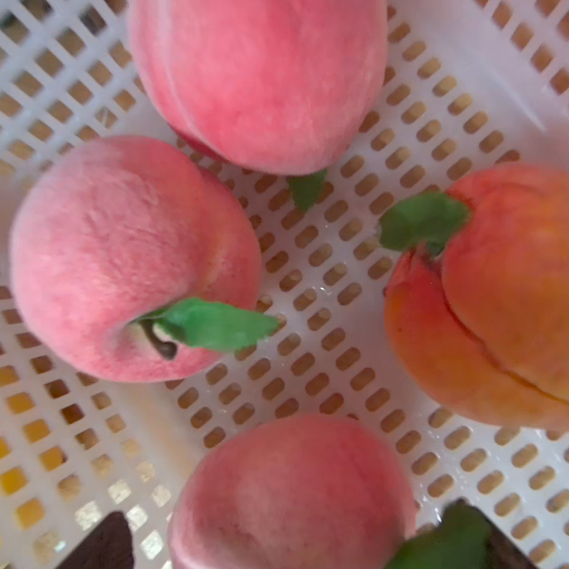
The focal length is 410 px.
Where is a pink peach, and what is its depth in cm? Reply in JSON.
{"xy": [276, 479], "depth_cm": 9.6}
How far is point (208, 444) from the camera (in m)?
0.174
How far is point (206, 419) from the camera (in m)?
0.177
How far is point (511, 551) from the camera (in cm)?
7.8
